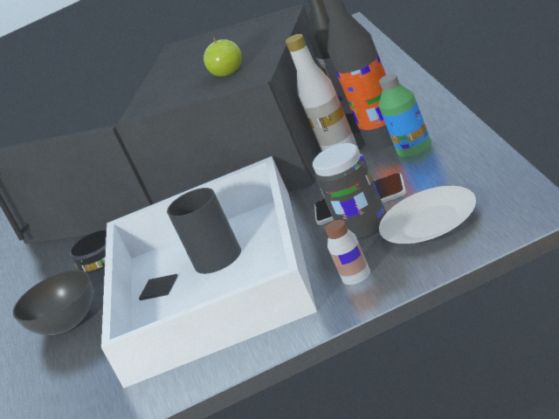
> Is the bottle at <347, 253> farther from the camera than the can at <90, 252>? (yes/no)
No.
> what is distance of the jar at <349, 188> to the camera
A rough figure will do.
2.0 m or so.
> How much distance separates the camera from the surface at <308, 121>? A rough figure will do.
Close to 2.3 m.
